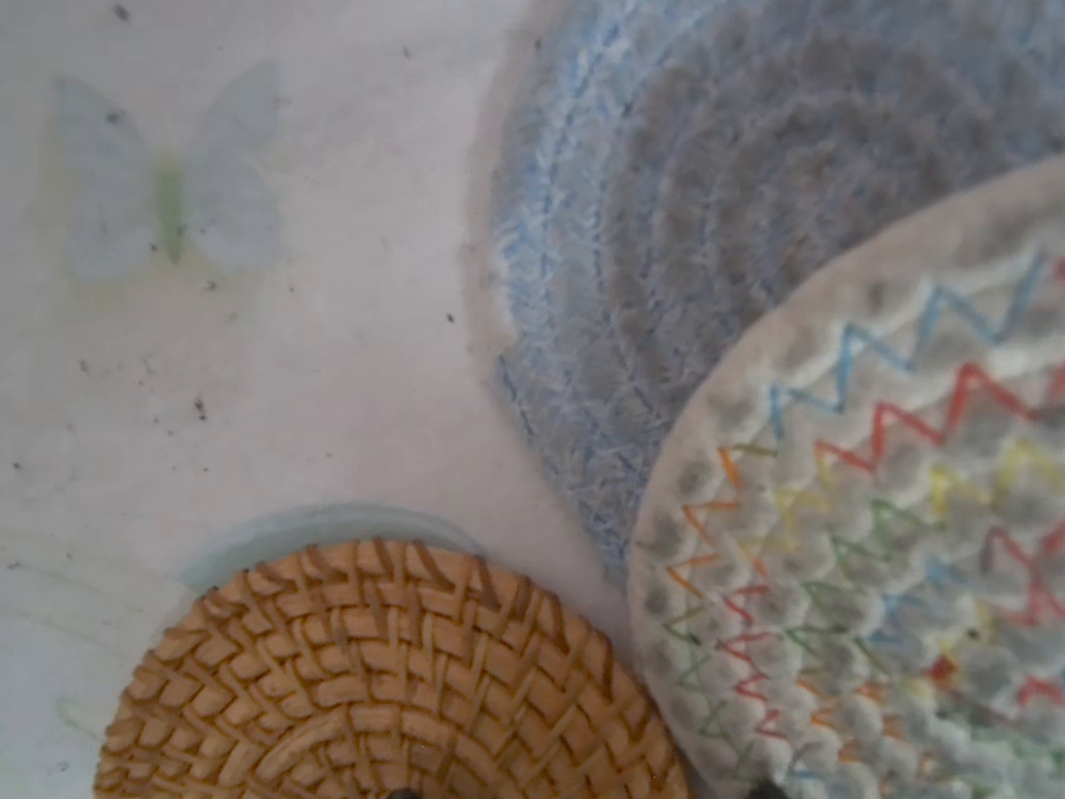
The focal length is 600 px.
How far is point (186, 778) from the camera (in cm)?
10.1
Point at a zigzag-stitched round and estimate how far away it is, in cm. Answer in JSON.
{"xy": [1048, 791], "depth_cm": 6.9}
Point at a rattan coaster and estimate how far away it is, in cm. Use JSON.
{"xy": [372, 669], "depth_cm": 9.8}
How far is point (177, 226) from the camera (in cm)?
10.0
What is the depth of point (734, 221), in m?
0.088
